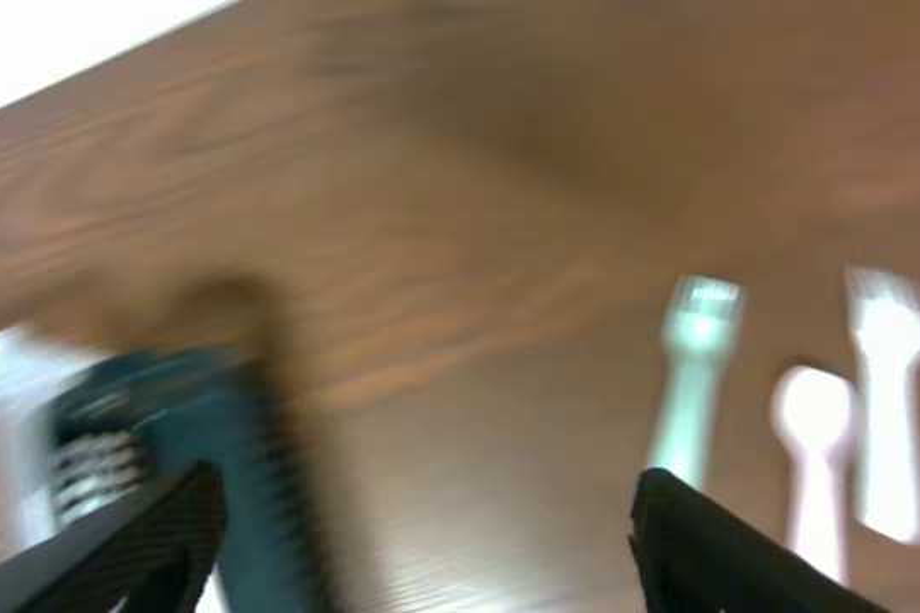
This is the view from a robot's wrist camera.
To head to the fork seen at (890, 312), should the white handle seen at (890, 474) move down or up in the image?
up
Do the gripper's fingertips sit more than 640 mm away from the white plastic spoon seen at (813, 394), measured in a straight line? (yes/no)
no
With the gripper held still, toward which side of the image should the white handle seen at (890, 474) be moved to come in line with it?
left
